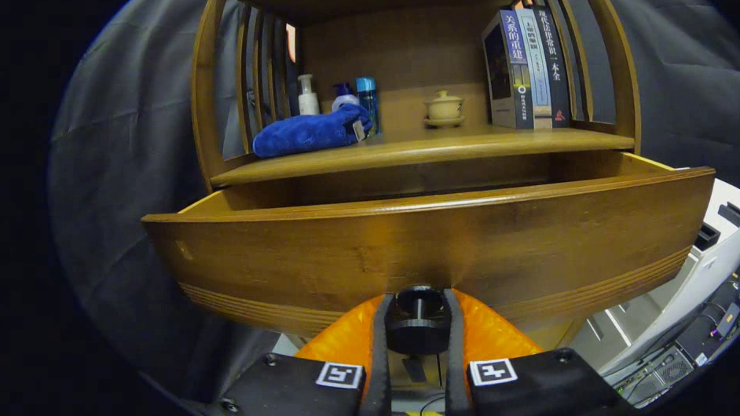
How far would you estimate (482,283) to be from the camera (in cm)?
13.8

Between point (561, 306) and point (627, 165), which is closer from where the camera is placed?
point (561, 306)

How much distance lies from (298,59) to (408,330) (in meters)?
0.687

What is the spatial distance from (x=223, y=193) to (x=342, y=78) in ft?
1.450

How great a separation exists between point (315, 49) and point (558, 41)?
567mm

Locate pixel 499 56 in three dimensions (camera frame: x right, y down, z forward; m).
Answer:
(0.224, -0.325, 0.351)

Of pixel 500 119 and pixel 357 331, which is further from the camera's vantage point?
pixel 500 119

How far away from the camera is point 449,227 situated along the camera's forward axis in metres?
0.127

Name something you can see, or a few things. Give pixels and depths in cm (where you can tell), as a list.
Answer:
- folded blue cloth (310, 131): 37.4 cm
- white pump bottle (309, 96): 54.9 cm
- dark round knob (419, 316)
- countertop (459, 141)
- small lidded cup (444, 107): 47.0 cm

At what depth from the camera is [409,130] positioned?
0.540m

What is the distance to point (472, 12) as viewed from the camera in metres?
0.426

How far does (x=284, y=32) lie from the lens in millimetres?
446

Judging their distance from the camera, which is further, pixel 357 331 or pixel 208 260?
pixel 208 260

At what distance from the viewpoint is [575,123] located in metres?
0.305

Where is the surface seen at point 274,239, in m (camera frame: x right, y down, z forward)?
(-0.059, 0.022, 0.150)

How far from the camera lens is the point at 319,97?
595 mm

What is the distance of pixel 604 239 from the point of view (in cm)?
11.1

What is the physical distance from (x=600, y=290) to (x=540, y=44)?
431mm
